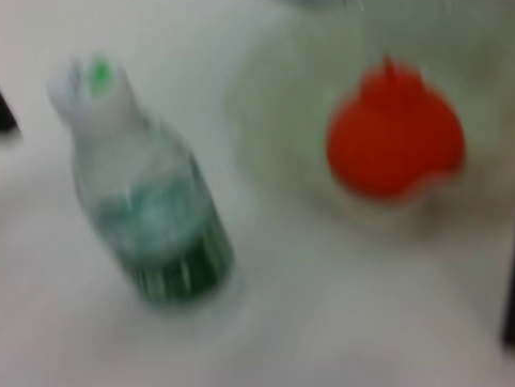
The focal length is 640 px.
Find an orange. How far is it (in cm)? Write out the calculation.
Location: (393, 140)
Opposite edges: (348, 187), (440, 95)
Size in pixels = sqrt((440 - 348)**2 + (187 - 95)**2) = 130 px
Physical size ~ 8.1 cm
Depth = focal length * physical size / size in pixels = 640 * 8.1 / 130 = 39.9 cm
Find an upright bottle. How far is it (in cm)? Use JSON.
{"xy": [146, 206], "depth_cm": 30.5}
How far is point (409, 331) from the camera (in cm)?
35.2
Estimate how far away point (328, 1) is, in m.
0.58
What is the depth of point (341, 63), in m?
0.51
